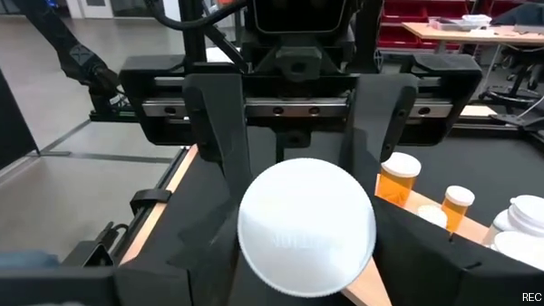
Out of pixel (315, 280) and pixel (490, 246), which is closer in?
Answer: Pixel (315, 280)
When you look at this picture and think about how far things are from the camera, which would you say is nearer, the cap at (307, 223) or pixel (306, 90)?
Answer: The cap at (307, 223)
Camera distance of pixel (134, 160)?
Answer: 223 centimetres
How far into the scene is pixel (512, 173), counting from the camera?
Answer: 52 centimetres
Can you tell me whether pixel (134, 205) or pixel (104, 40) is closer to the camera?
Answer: Pixel (134, 205)
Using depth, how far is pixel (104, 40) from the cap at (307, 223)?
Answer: 519 centimetres
